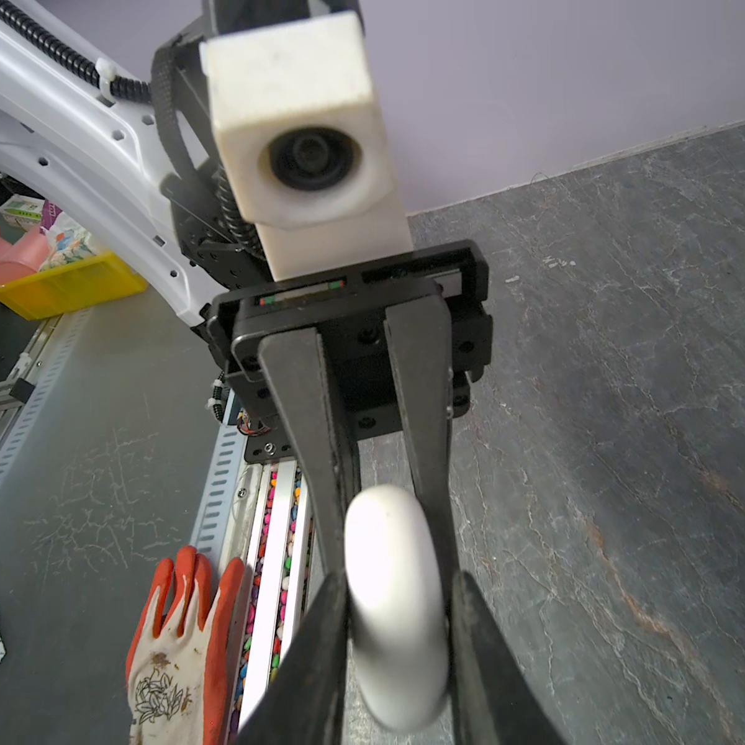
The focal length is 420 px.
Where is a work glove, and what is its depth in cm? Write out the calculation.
Location: (179, 676)
Endpoints: (132, 642), (227, 654)
Size in the image = sqrt((227 - 132)**2 + (654 - 642)**2) = 96 px
Physical size ~ 8.0 cm
Distance = focal length * physical size / size in the image = 420 * 8.0 / 96 = 35.0 cm
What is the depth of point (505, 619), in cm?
31.6
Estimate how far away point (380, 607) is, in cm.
8.5
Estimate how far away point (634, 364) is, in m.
0.397
